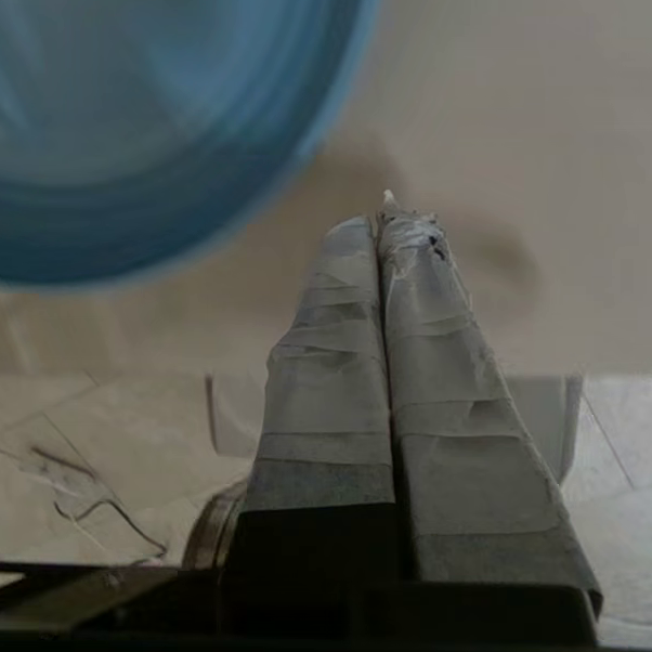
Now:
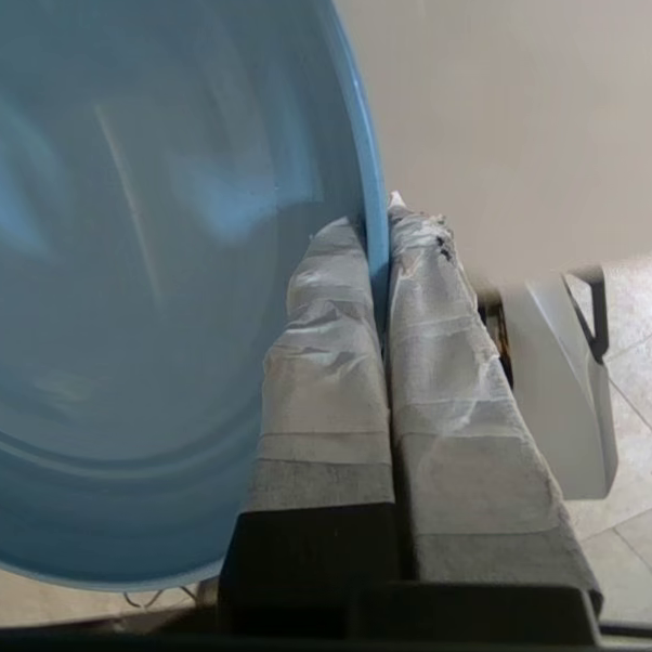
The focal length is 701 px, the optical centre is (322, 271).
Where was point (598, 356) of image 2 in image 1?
hidden
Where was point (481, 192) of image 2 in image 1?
out of view
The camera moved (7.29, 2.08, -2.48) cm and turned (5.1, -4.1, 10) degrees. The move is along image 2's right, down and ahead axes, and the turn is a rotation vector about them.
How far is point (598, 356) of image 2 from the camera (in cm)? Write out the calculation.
Same point in image 1: hidden, so can't triangulate
Estimated depth ≈ 97.9 cm
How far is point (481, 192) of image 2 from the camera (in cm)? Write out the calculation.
Same point in image 1: out of view, so can't triangulate
Estimated depth ≈ 19.3 cm
